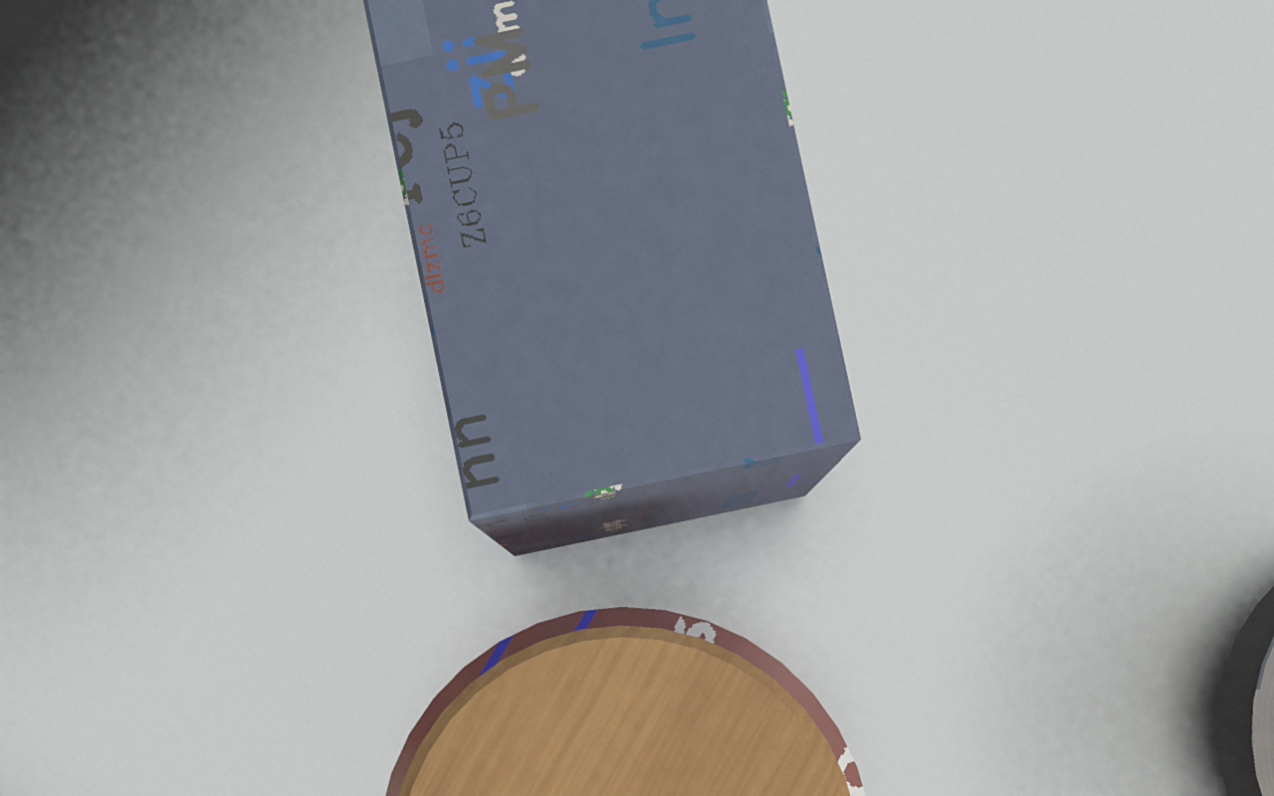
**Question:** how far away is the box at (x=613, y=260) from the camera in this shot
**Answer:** About 492 millimeters

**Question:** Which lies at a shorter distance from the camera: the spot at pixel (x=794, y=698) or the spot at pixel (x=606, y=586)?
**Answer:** The spot at pixel (x=794, y=698)

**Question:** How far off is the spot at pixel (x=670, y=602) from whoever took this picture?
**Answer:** About 662 millimeters

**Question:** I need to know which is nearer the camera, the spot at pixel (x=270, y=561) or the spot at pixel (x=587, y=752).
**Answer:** The spot at pixel (x=587, y=752)

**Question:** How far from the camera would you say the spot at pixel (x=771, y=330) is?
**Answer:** About 491 millimeters

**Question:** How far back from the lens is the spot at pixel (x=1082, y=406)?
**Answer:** About 666 millimeters

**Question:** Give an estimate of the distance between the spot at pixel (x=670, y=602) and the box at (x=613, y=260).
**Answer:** About 183 millimeters

